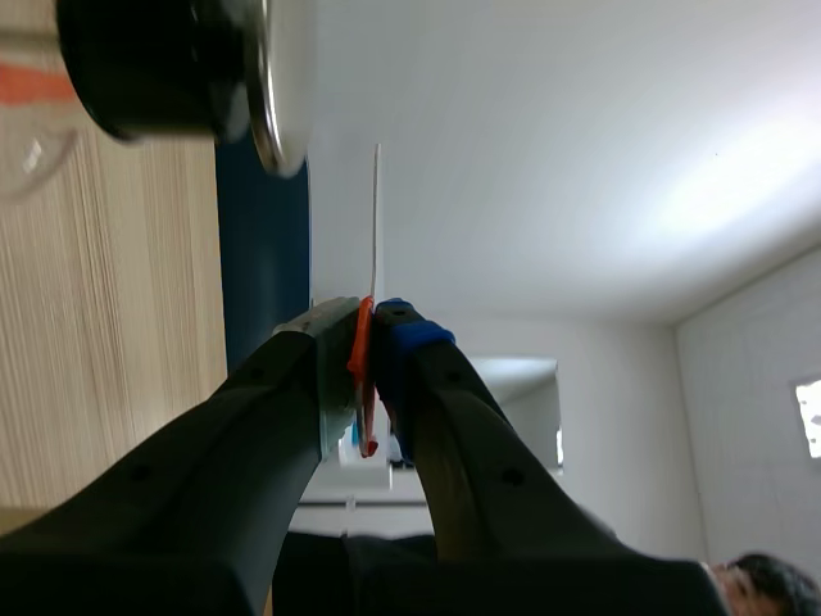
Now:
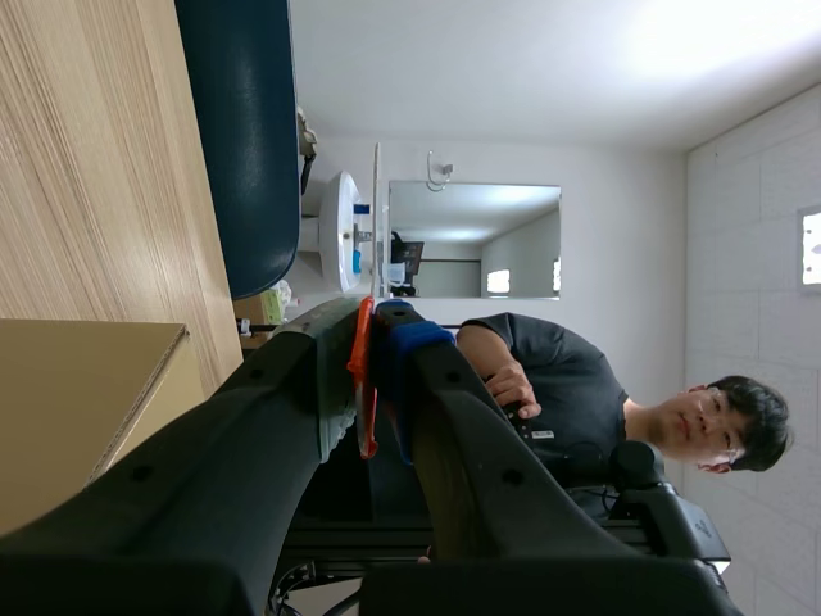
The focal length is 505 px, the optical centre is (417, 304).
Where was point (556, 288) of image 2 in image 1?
[560, 460]
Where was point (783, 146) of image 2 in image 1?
[762, 322]
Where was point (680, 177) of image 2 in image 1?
[671, 350]
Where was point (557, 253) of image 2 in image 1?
[558, 423]
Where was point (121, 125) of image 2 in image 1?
[162, 314]
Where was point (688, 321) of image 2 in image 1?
[701, 497]
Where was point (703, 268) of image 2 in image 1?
[708, 440]
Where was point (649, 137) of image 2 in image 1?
[637, 313]
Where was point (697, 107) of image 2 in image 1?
[676, 287]
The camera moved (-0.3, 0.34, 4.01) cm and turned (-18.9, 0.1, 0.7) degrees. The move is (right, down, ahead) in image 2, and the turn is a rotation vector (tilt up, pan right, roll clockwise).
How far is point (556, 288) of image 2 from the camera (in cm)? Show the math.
Match in image 1: (560, 460)
Lens distortion: small
Corrected for the turn = (560, 460) rotated by (18.9, -0.1, -0.7) degrees = (554, 287)
Parallax in x = 554 - 556 = -2 px, too small to triangulate
Depth by eye ≈ 262.6 cm
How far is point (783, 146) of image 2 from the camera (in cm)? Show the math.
Match in image 1: (762, 322)
Lens distortion: small
Corrected for the turn = (762, 322) rotated by (18.9, -0.1, -0.7) degrees = (776, 147)
Parallax in x = 776 - 783 = -7 px, too small to triangulate
Depth by eye ≈ 200.1 cm
